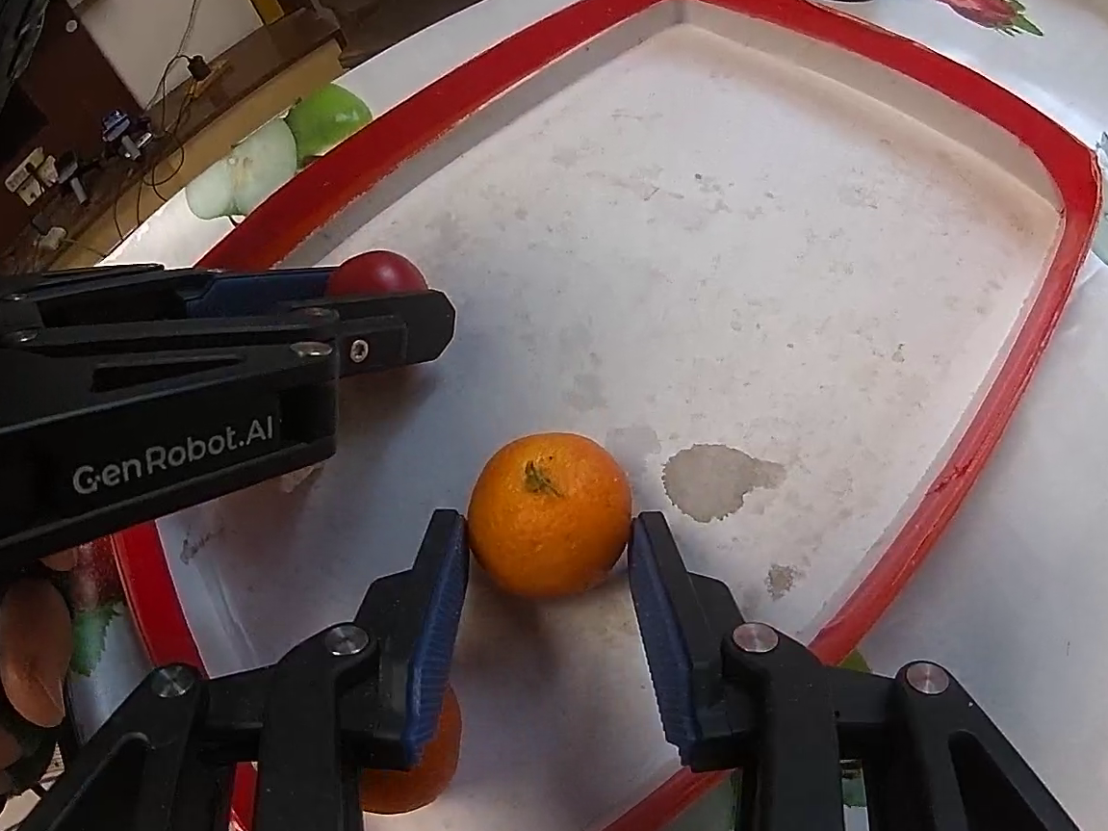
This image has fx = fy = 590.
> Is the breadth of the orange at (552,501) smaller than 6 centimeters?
Yes.
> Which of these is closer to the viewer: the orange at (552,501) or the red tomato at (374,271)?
The orange.
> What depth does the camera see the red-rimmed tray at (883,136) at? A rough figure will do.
Roughly 18 centimeters.
